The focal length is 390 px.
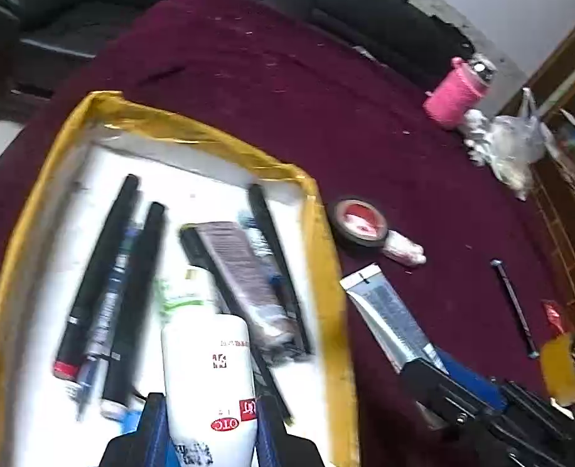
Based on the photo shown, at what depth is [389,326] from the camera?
0.628ft

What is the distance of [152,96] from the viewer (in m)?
0.339

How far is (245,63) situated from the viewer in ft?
1.565

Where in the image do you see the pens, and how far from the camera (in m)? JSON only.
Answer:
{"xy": [115, 292], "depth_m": 0.190}

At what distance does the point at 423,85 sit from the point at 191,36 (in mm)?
1518

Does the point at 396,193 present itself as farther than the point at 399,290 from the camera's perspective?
Yes

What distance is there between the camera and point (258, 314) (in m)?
0.224

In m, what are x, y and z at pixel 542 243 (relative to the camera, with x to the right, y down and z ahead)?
(0.578, -0.006, 0.732)

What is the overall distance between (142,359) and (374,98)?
1.915 ft

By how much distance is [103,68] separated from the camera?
12.83 inches

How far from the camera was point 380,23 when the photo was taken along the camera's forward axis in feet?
4.819

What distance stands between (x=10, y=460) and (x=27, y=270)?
93 millimetres

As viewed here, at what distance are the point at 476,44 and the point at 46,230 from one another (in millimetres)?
2099

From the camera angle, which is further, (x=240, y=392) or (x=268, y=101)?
(x=268, y=101)

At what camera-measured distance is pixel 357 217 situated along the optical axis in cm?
36.2

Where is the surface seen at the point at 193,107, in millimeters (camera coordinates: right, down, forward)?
(-87, -126, 359)

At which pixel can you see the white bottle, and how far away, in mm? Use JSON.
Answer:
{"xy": [208, 381], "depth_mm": 96}

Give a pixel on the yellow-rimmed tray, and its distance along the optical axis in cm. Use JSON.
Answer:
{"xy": [14, 280], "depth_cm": 13.6}

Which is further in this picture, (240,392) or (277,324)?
(277,324)

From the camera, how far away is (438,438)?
0.902ft
